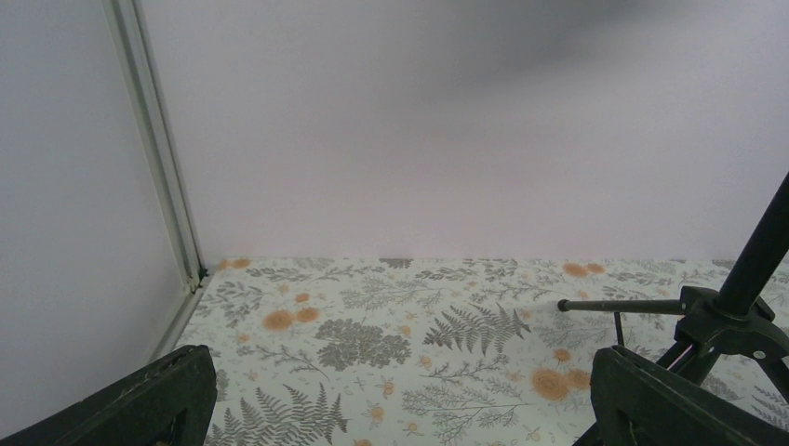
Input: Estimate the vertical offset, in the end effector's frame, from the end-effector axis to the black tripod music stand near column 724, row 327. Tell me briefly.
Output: The gripper should go 10 centimeters down.
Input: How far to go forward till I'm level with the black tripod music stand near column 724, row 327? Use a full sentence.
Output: Only counting the approach direction, the black tripod music stand near column 724, row 327 is forward of the fingertip plane by 14 centimeters.
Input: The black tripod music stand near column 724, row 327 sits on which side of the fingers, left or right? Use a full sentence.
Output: With the gripper as reference, the black tripod music stand near column 724, row 327 sits to the right.
